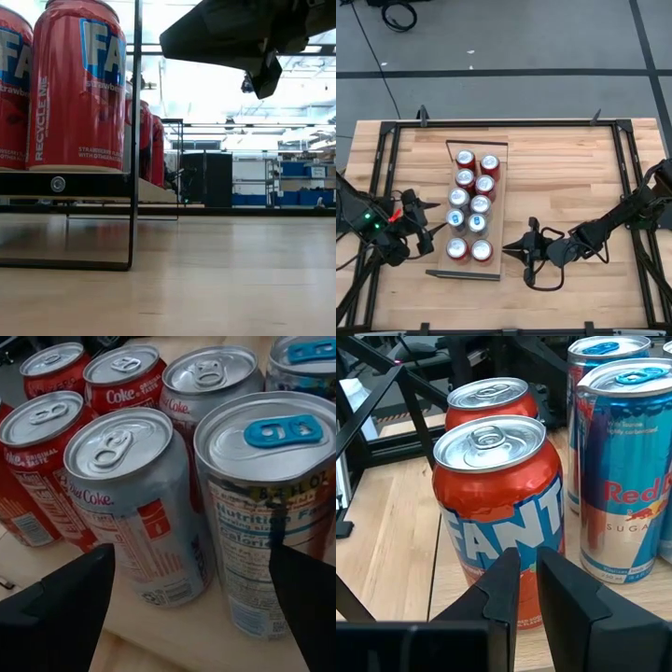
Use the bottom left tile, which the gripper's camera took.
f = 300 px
Tool tip moves 0.077 m along its heading. Still short of the silver Diet Coke can at (132, 499) afterwards?
(a) No
(b) Yes

a

distance gripper fingertips→the slim blue-tabbed can at (276, 495)?
(a) 0.04 m
(b) 0.01 m
(c) 0.02 m
(d) 0.07 m

a

Do I correct left or right to get aligned with the silver Diet Coke can at (132, 499)?
(a) left
(b) right

a

Do the fingers need to come up or go down in the wrist cam's view to aim at the silver Diet Coke can at (132, 499)?
(a) down
(b) up

b

